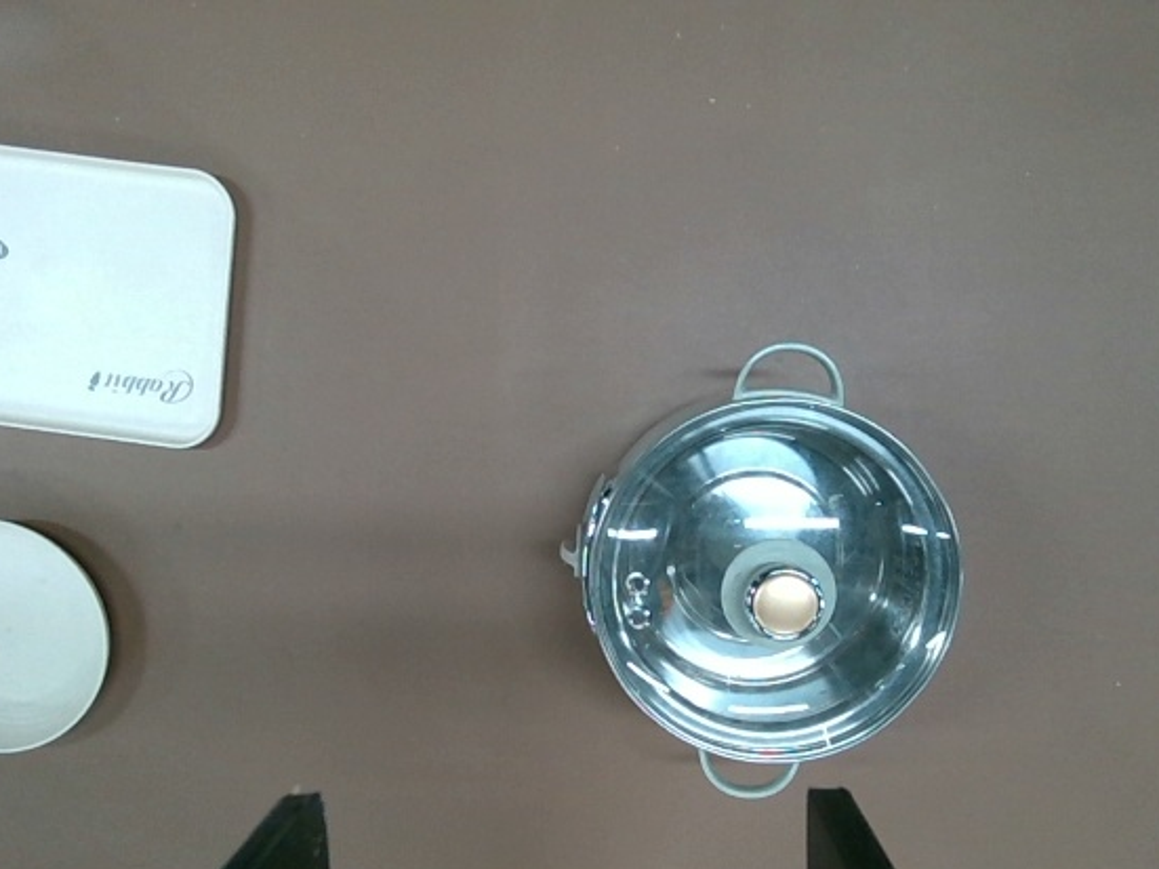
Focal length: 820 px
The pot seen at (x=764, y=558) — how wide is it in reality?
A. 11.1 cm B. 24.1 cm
B.
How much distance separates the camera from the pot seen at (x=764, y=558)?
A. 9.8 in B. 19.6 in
B.
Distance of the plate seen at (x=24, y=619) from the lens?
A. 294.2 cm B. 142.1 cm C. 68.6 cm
C.
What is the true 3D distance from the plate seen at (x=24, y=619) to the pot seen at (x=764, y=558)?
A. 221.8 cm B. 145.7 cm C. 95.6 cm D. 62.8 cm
D.
